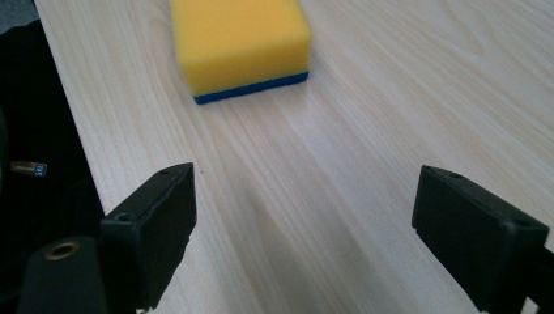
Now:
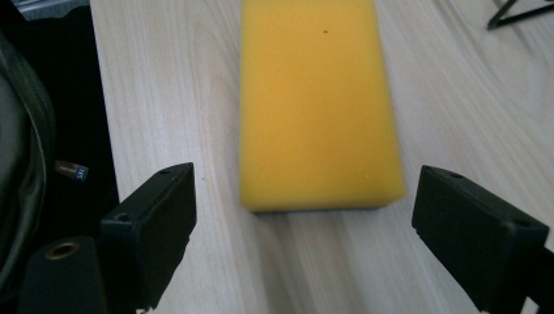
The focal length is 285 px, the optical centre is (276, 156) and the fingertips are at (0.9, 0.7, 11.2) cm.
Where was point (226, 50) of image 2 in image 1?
[157, 1]
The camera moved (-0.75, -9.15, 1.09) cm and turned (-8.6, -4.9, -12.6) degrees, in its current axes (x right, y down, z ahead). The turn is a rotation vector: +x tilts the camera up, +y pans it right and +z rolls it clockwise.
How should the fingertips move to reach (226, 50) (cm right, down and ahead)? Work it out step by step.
Same point in image 1: (157, 1)
Lens distortion: small
With the camera's turn undone = (157, 1) rotated by (8.6, 4.9, 12.6) degrees = (217, -76)
Shift in y = -76 - 50 = -126 px
Pixels from centre = -76 - 156 = -232 px
Depth = (focal length * move down - pixels from centre * move ahead) / shift = (285 * (-9.15) - (-232) * 1.09) / (-126) = (-2607.75 - (-252.88)) / (-126) = -2354.87 / (-126) = 18.7 cm
Right of the camera = (x - centre x) * depth / focal length = (226 - 276) * 18.7 / 285 = -3.3 cm
Down from the camera = (y - centre y) * depth / focal length = (50 - 156) * 18.7 / 285 = -7.0 cm
Offset = (right, down, depth) - fingertips = (-3.3, -7.0, 18.7) - (0.9, 0.7, 11.2) = (-4.2, -7.7, 7.5) cm
If I closed now, would that point be between the fingertips? no
